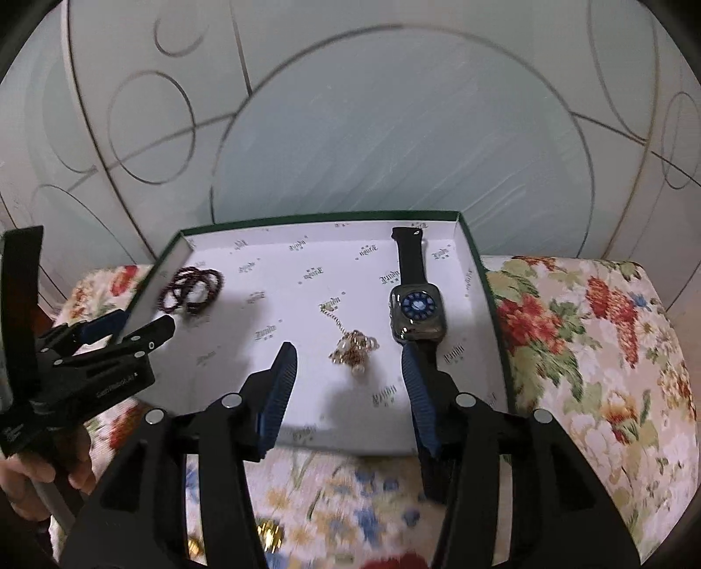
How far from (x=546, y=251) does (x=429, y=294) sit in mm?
219

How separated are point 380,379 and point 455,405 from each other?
106 millimetres

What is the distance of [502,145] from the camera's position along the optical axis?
0.200 metres

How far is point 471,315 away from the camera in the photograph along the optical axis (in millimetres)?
199

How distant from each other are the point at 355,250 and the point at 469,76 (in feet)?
0.655

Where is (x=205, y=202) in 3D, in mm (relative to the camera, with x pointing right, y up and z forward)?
(-170, 95, 276)

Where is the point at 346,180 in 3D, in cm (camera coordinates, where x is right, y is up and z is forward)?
(-0.3, 9.9, 25.0)

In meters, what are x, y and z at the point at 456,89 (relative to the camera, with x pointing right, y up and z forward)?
(0.089, 0.162, 0.170)

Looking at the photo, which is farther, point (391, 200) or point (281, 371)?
point (391, 200)

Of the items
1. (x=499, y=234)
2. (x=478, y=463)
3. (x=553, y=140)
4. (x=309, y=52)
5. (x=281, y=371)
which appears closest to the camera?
(x=478, y=463)

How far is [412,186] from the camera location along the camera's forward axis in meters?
0.247

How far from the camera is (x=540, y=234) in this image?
0.866 ft

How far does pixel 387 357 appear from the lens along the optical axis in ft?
0.610

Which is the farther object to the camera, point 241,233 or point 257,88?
point 241,233

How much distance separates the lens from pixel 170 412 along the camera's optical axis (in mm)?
164

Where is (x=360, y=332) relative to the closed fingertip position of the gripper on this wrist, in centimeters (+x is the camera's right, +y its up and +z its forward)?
(0.7, -0.1, 7.3)

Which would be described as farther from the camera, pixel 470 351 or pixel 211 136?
pixel 211 136

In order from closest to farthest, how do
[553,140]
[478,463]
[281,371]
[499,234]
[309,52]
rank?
[478,463] < [281,371] < [309,52] < [553,140] < [499,234]

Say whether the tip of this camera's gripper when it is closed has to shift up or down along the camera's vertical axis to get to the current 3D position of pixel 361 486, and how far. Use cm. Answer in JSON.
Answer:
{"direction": "down", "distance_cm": 8.6}

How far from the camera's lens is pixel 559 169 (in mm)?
201

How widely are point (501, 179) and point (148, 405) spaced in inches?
15.43

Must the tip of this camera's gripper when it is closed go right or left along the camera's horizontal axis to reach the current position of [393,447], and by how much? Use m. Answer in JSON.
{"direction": "right", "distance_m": 0.025}

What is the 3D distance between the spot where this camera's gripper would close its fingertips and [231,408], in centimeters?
6.9

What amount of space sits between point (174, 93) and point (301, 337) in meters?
0.269

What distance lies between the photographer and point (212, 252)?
0.960ft

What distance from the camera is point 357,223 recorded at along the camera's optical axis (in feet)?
0.847

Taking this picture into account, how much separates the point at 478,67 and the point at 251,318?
0.293 metres
